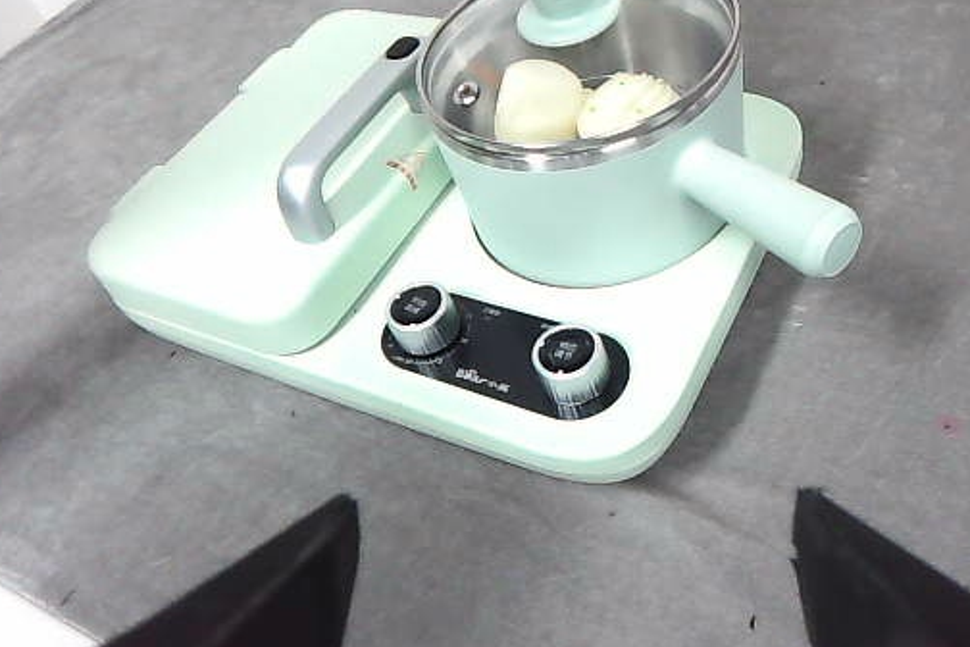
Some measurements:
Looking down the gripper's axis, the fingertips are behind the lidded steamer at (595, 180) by 10.6 inches.
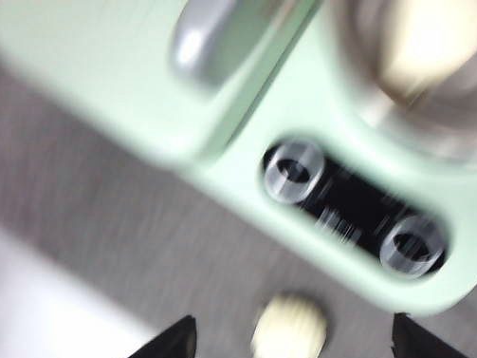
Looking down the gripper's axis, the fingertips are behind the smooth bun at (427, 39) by 4.4 inches.
